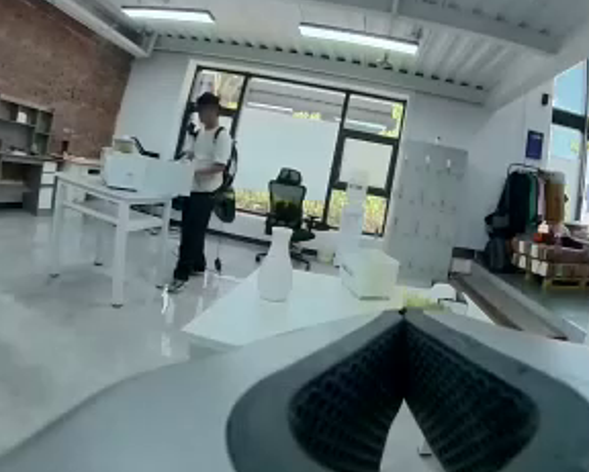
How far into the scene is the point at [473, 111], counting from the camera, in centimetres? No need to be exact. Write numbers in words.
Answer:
Three hundred seventy-six centimetres
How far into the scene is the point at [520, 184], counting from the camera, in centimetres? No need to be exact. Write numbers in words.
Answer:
Three hundred forty-one centimetres
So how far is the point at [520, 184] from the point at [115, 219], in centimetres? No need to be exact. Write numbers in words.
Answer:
Four hundred forty-nine centimetres
